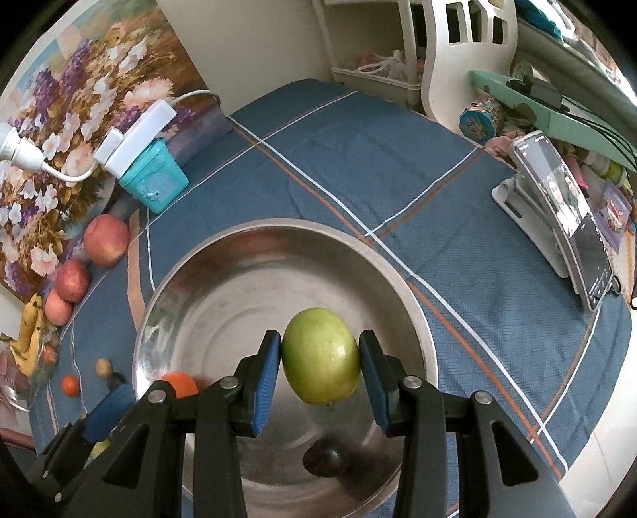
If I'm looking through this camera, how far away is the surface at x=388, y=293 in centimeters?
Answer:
It's about 14.2 centimeters away.
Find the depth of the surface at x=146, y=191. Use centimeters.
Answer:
Around 24.9 centimeters.
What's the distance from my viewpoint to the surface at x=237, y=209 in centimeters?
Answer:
Roughly 23.7 centimeters.
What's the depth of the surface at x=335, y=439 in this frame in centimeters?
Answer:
I'd say 12.9 centimeters.
